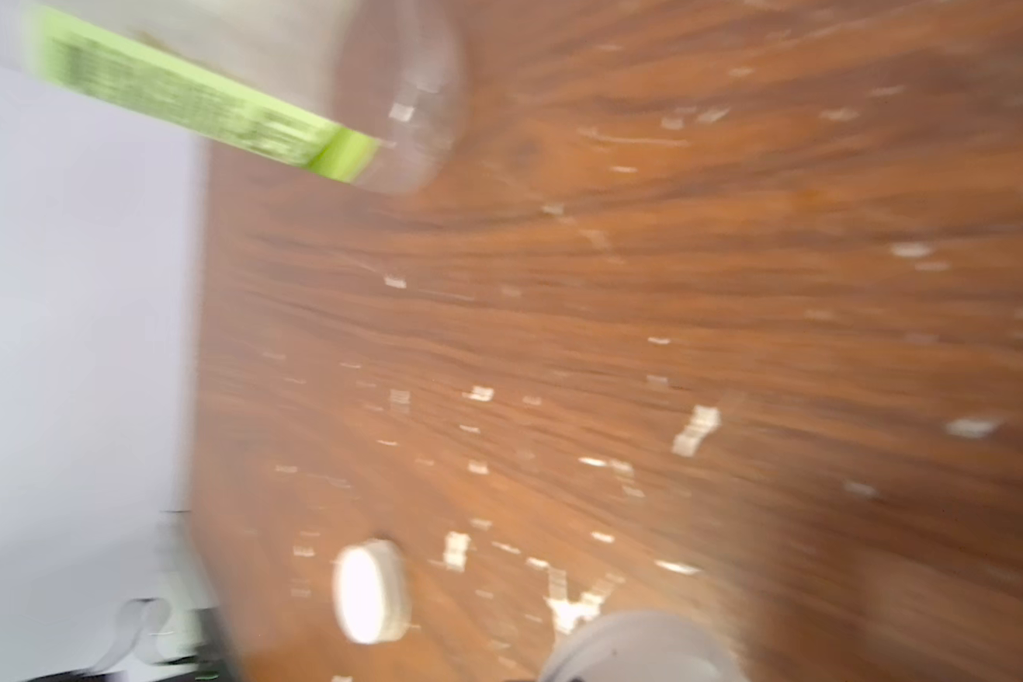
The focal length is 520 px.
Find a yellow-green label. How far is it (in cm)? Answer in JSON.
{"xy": [91, 61], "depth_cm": 14.6}
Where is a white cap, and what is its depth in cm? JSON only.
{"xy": [371, 601], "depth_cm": 22.3}
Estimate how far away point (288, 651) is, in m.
0.33
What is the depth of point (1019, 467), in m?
0.08
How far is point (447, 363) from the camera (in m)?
0.20
